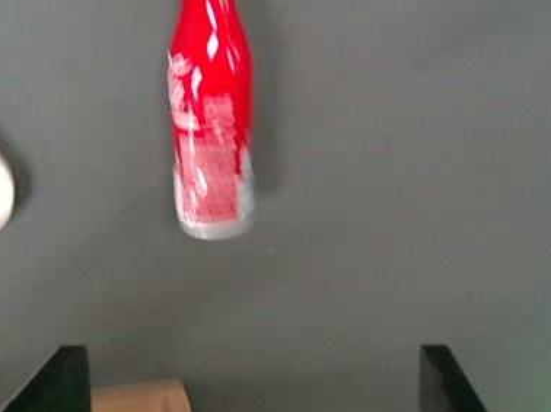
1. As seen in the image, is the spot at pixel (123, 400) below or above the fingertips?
below
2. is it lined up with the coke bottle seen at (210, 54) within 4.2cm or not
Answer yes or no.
no
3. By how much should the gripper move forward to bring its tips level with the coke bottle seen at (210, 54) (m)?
around 0.182m
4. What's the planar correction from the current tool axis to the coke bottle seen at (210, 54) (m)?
0.033m left and 0.094m up
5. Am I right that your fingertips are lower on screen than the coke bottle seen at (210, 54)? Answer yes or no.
yes
